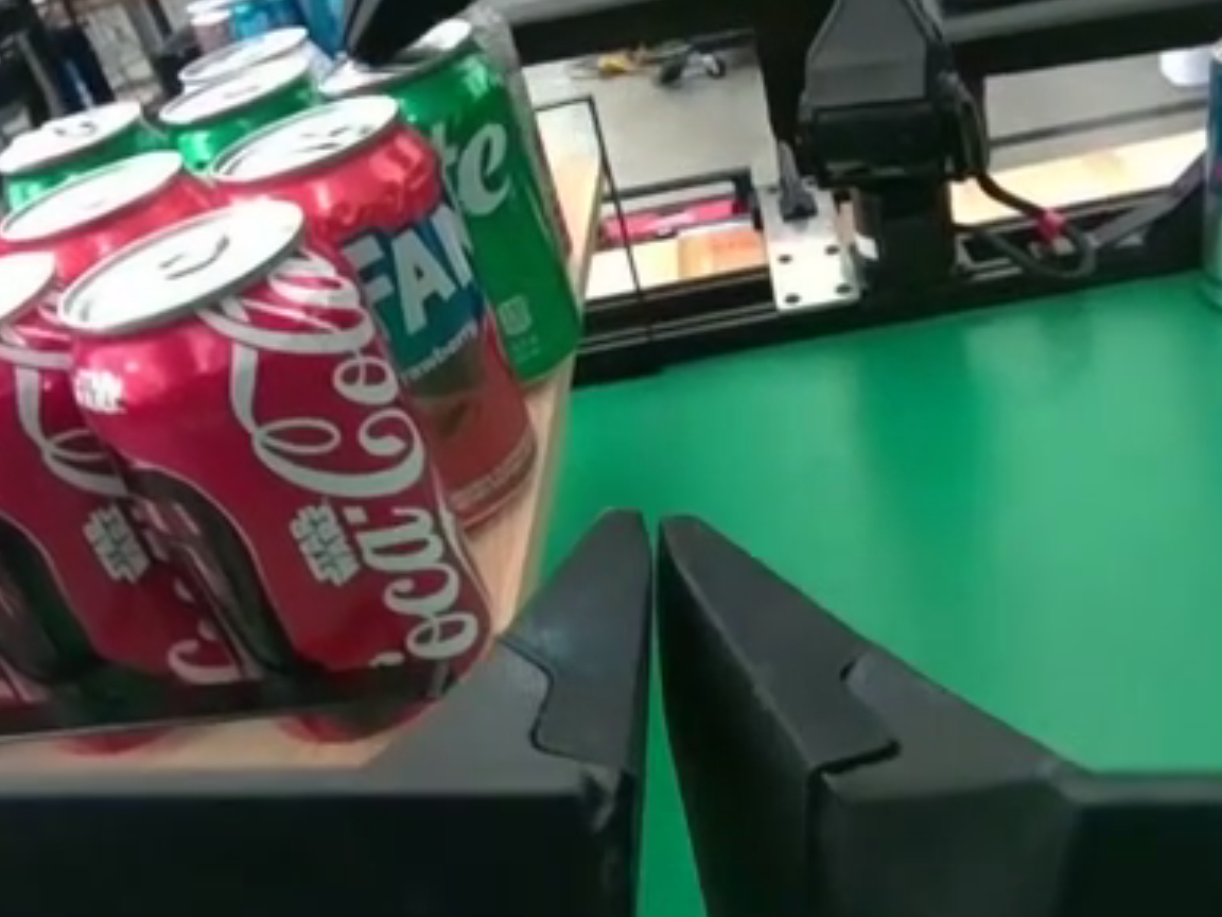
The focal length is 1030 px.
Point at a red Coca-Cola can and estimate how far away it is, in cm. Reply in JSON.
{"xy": [240, 393], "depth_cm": 19.9}
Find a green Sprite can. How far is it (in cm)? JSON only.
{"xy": [443, 81], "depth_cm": 31.0}
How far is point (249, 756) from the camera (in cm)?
25.3
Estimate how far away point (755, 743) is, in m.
0.07
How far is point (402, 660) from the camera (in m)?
0.24
